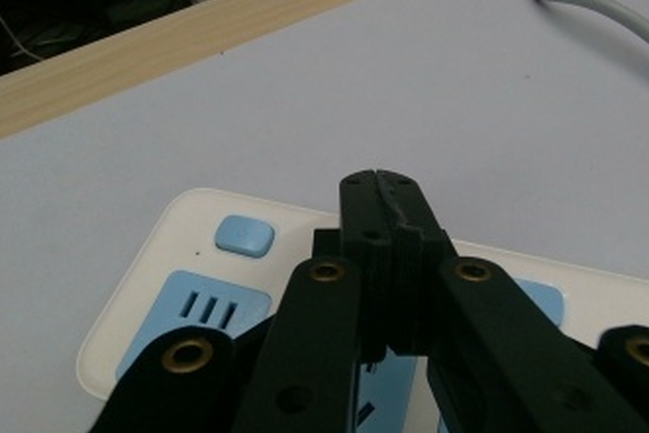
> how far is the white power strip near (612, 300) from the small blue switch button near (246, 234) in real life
105 mm
